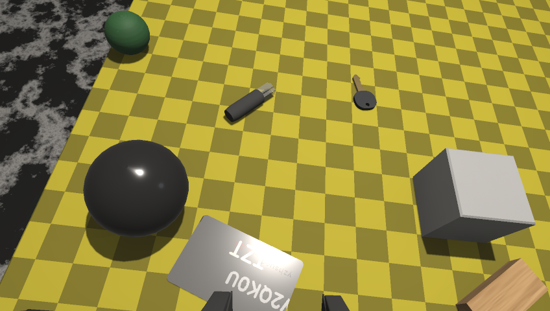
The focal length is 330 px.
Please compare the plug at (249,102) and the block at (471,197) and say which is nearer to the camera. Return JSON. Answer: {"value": "block"}
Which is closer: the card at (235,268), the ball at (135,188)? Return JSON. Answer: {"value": "ball"}
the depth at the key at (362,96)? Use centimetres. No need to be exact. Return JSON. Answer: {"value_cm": 33}
